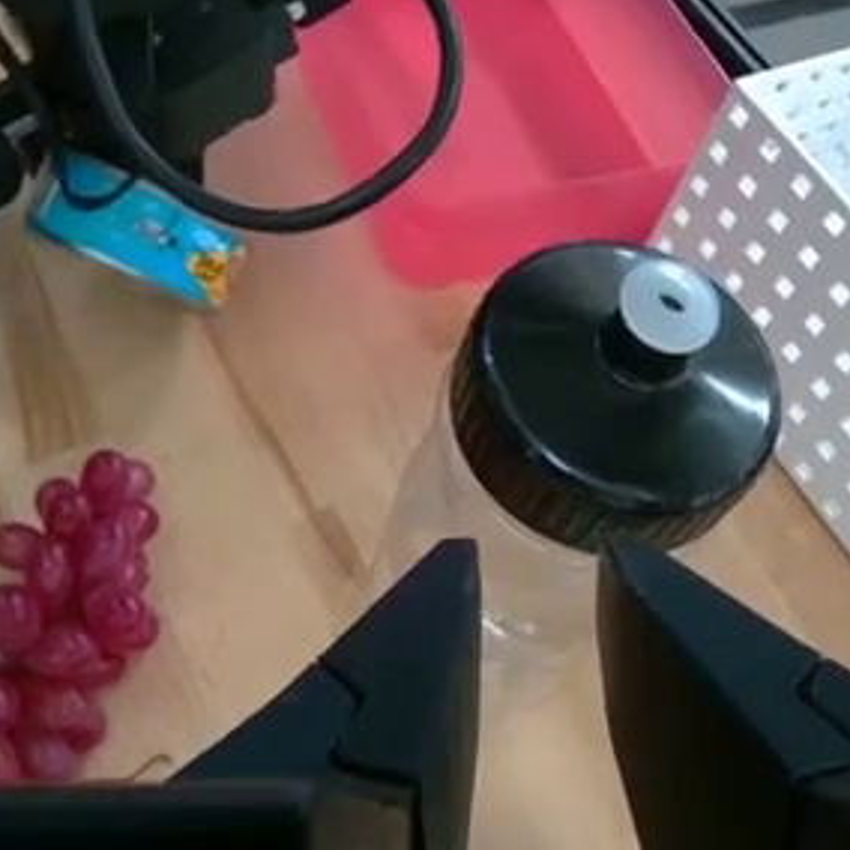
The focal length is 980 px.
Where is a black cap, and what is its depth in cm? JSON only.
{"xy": [618, 393], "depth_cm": 18.8}
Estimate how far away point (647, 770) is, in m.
0.089
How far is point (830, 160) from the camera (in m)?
0.498
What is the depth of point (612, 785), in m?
0.358
